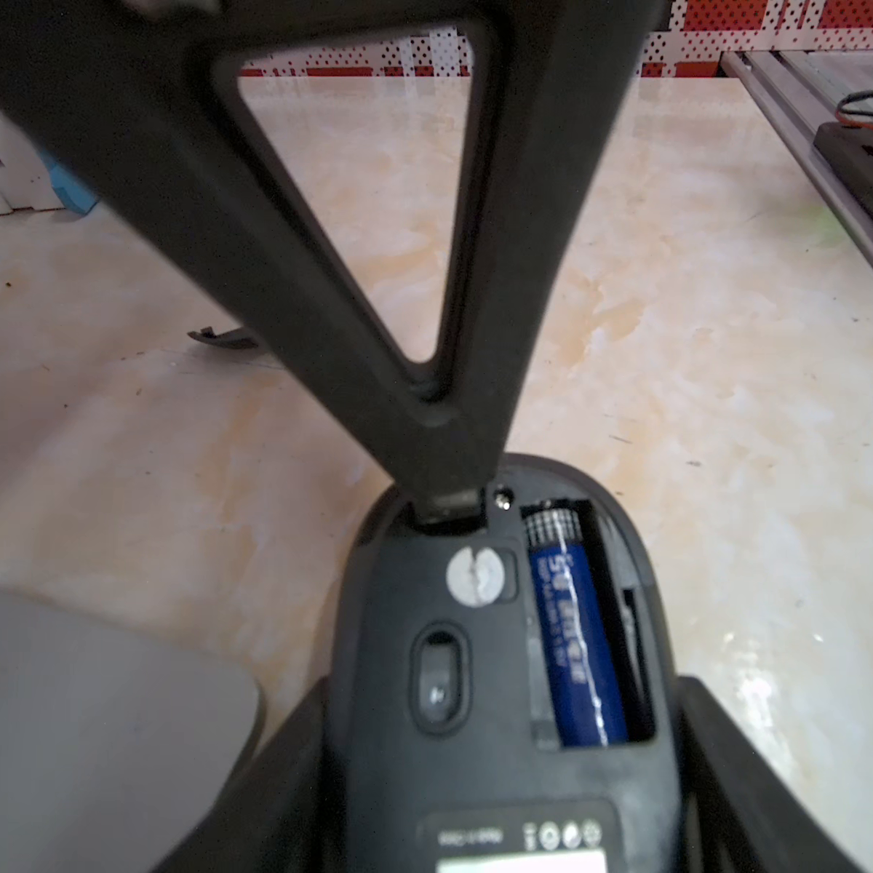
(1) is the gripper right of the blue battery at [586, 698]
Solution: No.
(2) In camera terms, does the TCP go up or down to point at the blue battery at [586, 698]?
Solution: Up.
